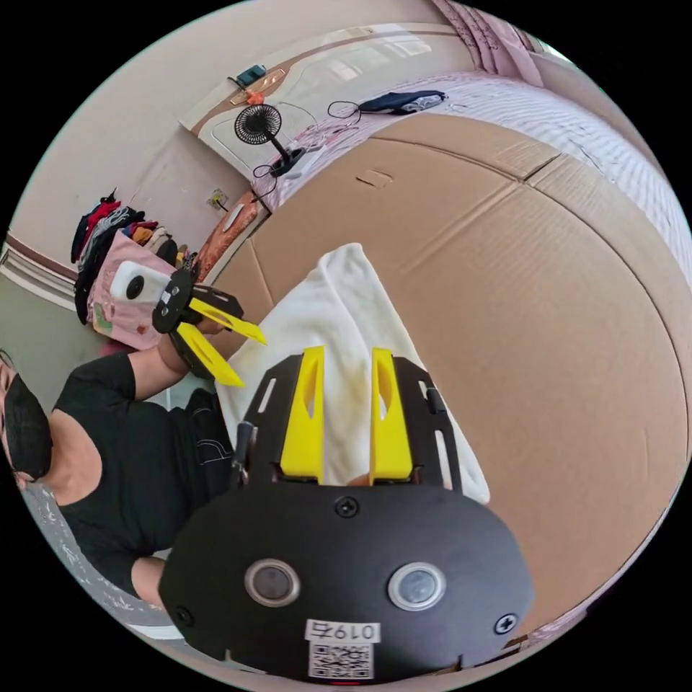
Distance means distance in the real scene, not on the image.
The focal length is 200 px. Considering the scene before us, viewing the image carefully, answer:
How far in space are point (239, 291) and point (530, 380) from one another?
2.638ft

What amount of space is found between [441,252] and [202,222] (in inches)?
76.85

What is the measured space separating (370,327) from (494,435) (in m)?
0.250

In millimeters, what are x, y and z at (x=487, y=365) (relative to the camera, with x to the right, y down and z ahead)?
(198, 18, 251)

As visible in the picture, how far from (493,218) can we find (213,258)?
4.776ft

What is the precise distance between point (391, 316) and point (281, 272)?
377 millimetres

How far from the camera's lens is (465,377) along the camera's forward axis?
0.862 ft

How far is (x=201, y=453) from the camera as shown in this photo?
416 millimetres

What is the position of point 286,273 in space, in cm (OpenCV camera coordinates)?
(-17.1, -21.7, 52.5)

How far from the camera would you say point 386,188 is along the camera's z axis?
431 millimetres

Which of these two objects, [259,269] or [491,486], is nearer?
[491,486]

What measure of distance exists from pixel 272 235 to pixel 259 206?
632 mm

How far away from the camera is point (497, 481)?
0.200 meters

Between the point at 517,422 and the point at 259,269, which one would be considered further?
the point at 259,269

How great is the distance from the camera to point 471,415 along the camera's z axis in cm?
24.5

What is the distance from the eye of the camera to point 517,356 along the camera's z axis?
0.759 feet

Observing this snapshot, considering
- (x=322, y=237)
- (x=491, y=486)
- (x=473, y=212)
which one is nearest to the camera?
(x=491, y=486)

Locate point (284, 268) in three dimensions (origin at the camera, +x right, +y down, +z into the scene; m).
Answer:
(-0.182, -0.238, 0.537)

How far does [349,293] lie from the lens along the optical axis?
0.370 meters

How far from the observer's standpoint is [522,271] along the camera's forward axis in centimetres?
24.4

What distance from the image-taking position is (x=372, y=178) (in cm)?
46.8

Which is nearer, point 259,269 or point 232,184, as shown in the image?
point 259,269

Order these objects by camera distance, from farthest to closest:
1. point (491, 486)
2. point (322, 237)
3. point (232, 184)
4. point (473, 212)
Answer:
1. point (232, 184)
2. point (322, 237)
3. point (473, 212)
4. point (491, 486)
